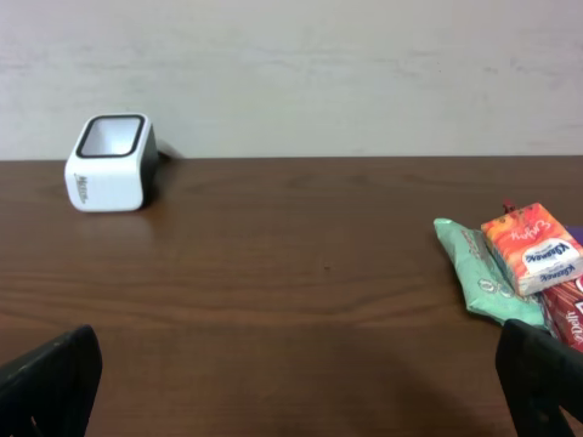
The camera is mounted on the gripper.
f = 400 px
How far forward, along the gripper's axis, is the orange pack seen at (541, 255) from the tips of the jaws? Use centimeters. Reply in plain English. That'd be 19.6 centimeters.
Under 10 centimeters from my fingertips to the pale green packet? No
For the orange pack seen at (541, 255), what's the left/right correction for the gripper? Use centimeters. Reply in plain English. 19.3 centimeters right, more or less.
